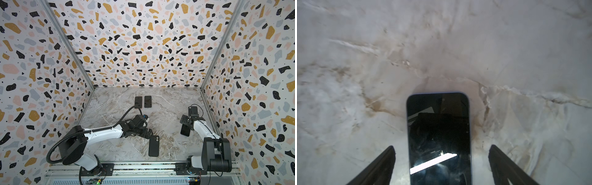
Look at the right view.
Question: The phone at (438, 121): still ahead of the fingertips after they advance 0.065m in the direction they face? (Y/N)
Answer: N

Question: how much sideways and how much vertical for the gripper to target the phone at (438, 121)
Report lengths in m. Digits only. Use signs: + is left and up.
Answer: 0.003, 0.006

